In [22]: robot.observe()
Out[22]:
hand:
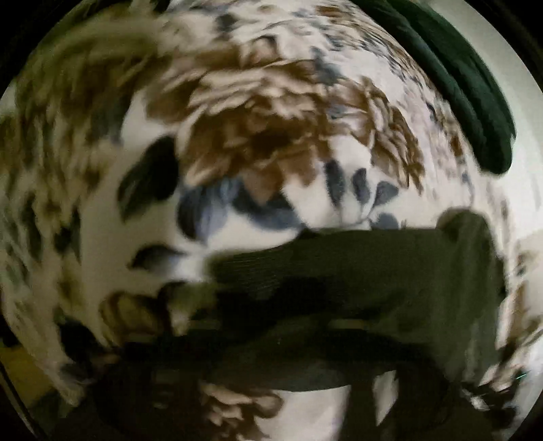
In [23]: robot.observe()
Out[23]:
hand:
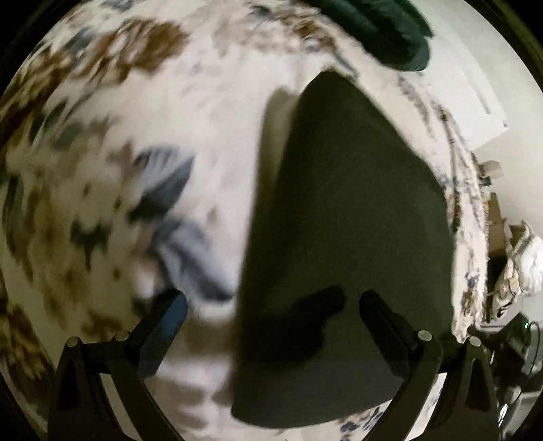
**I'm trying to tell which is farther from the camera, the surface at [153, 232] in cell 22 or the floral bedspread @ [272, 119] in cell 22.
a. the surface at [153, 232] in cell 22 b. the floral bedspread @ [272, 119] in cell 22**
b

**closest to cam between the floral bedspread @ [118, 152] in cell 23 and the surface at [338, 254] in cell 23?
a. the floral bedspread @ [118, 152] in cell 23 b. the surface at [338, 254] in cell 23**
a

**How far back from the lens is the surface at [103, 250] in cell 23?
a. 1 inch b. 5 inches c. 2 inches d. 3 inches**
d

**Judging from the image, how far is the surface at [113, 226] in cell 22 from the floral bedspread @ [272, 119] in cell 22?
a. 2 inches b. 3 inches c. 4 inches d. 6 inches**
c

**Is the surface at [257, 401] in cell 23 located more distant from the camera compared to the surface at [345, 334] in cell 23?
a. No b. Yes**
a

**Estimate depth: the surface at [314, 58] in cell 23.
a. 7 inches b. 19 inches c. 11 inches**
a

